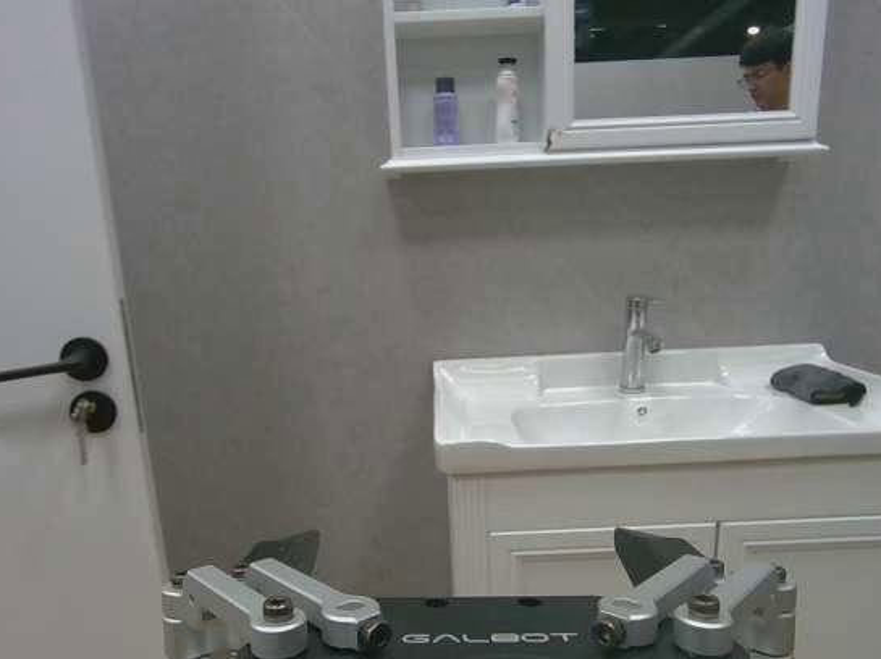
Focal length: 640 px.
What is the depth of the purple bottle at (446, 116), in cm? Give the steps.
Actual span ≈ 11.6 cm
Edges: (444, 77), (448, 144)
Apparent span = sqrt((448 - 444)^2 + (144 - 77)^2) = 67 px
Distance = focal length * actual span / apparent span = 640 * 11.6 / 67 = 110.8 cm
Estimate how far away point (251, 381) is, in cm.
133.0
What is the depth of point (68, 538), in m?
0.782
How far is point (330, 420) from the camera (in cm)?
134.9
